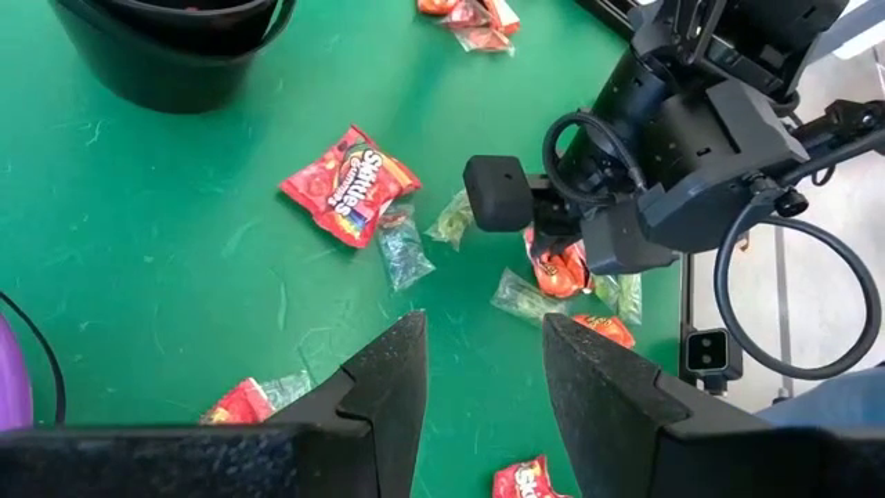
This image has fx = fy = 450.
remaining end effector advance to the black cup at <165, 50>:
6.4 inches
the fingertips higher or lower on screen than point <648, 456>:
Higher
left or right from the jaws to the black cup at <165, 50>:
Left
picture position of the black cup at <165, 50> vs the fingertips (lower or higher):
Higher
